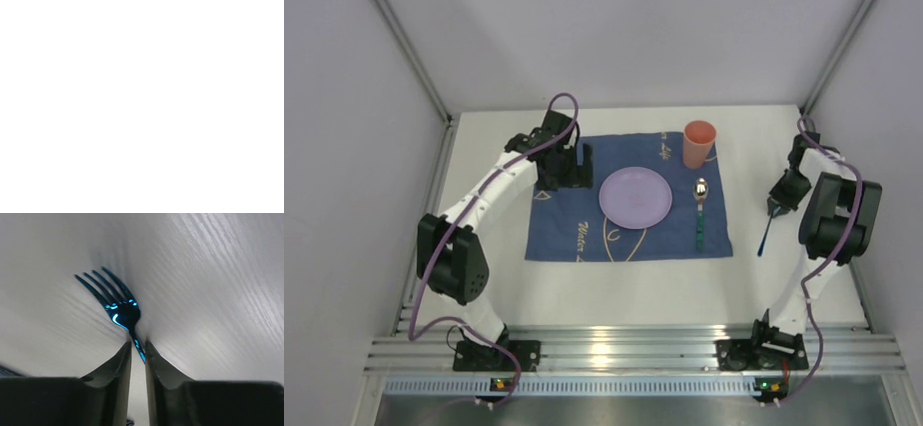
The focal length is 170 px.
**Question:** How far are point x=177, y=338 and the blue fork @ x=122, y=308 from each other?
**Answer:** About 53 mm.

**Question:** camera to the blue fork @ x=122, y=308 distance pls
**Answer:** Somewhere near 124 mm.

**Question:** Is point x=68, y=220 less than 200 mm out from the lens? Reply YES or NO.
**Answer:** YES.

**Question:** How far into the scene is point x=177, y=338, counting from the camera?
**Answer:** Maybe 144 mm.

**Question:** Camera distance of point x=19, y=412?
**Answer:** Point x=19, y=412 sits about 30 mm away.

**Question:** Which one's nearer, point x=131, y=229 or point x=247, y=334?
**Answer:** The closer one is point x=131, y=229.

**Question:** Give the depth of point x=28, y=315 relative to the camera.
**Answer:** 130 mm or so.

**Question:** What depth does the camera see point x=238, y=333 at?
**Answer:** Depth: 141 mm.

